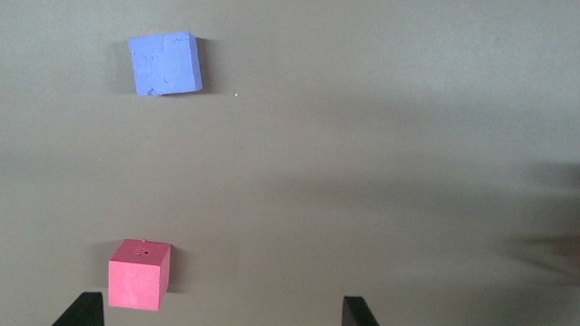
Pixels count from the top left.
On which side of the purple-blue cube near column 165, row 59, left or right as the camera sees it, should a brace go so it doesn't tip when the gripper pushes it sideways?
Answer:
Left
If you slide a sheet of paper down over the printed photo from its top edge, which of the purple-blue cube near column 165, row 59 or the red-pink cube near column 139, row 262 gets hidden first?
Answer:
The purple-blue cube
In a horizontally flipped print of this photo, which half, right or left, should you tell a friend to check for the red-pink cube near column 139, row 262?
Answer:
Right
If the image centre were the origin and the x-axis pointed right, would the purple-blue cube near column 165, row 59's x value be positive or negative?
Answer:
Negative
Taking rightward in the camera view as positive, is the sideways position of the red-pink cube near column 139, row 262 minus that of the gripper positive or negative?
Answer:
Negative
